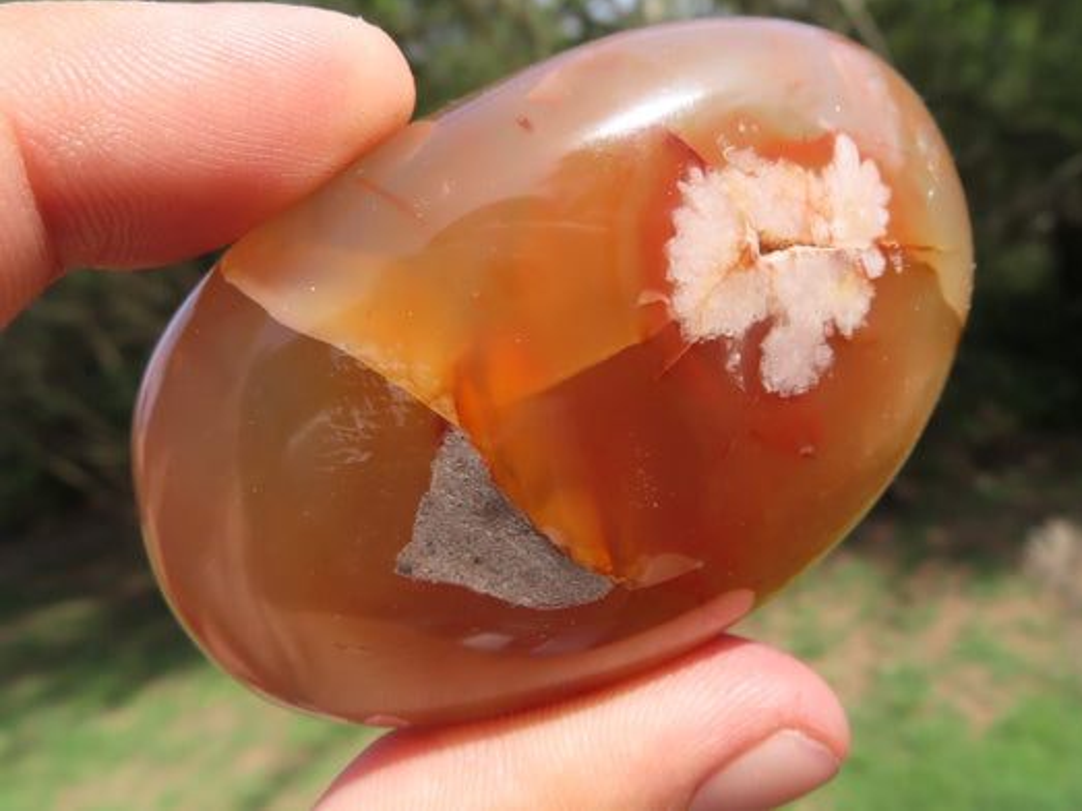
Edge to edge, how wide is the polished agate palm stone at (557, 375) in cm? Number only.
4.0
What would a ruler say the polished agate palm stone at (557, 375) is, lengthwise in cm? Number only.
6.1
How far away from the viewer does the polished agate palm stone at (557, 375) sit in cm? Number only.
9.0
